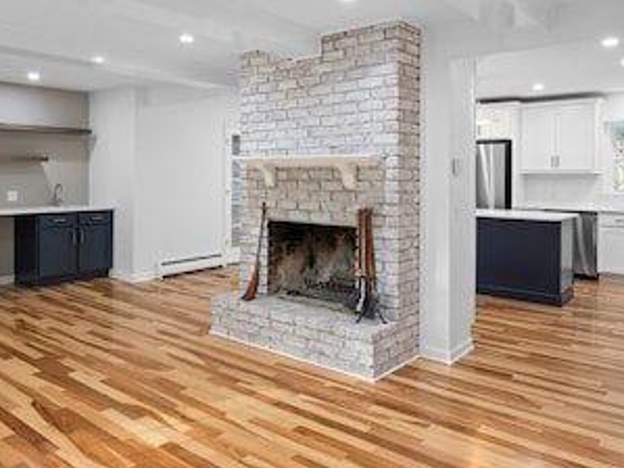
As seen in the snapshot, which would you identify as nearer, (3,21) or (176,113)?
(3,21)

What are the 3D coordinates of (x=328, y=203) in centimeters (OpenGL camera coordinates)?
(11, 26, -445)

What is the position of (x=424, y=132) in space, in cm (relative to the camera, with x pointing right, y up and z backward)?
(85, 80, -426)

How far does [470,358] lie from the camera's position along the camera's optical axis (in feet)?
14.6

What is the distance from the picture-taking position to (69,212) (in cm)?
659

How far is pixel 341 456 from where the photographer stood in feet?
9.47

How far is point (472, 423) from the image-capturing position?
10.9ft

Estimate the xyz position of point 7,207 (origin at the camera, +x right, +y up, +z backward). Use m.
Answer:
(-3.88, 0.34, -6.61)

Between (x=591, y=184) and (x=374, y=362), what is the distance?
5600 mm

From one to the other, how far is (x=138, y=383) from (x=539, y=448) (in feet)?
7.86

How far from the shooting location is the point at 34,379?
12.1 feet

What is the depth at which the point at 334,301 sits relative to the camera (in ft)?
15.1

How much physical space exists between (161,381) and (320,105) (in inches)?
94.2

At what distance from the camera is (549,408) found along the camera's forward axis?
3540mm

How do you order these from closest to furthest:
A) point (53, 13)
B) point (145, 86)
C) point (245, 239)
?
point (53, 13) < point (245, 239) < point (145, 86)

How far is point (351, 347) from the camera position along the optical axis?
3.97m

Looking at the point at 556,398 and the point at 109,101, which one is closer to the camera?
the point at 556,398

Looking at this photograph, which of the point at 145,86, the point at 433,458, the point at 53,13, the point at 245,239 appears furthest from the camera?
the point at 145,86

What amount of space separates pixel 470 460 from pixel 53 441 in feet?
6.95

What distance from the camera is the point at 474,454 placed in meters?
2.97

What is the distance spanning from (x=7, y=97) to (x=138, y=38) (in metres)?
3.21

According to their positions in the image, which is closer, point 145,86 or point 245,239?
point 245,239

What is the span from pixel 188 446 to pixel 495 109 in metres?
6.82
